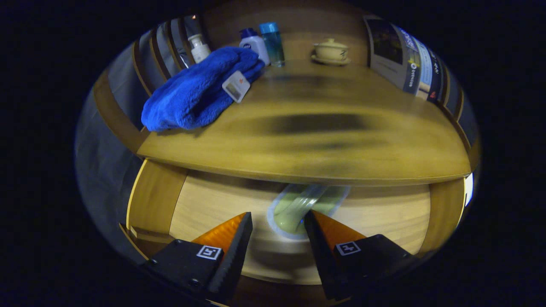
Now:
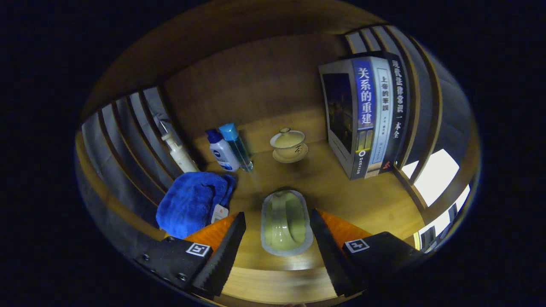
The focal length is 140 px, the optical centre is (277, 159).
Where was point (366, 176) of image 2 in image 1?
[417, 93]
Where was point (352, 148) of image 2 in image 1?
[404, 59]
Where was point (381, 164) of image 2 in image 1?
[429, 89]
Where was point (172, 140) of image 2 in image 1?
[198, 39]
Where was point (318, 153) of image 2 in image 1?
[361, 69]
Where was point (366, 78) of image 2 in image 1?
out of view
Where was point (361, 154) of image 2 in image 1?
[413, 66]
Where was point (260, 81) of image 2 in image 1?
[307, 7]
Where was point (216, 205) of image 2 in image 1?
[238, 72]
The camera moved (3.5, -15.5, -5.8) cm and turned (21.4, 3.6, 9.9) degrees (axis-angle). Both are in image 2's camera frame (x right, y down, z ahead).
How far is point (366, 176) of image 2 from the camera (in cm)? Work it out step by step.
Same point in image 1: (417, 93)
Lens distortion: too large to triangulate
Estimated depth ≈ 23.6 cm
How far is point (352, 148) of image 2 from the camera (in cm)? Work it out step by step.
Same point in image 1: (404, 59)
Lens distortion: too large to triangulate
Estimated depth ≈ 21.8 cm
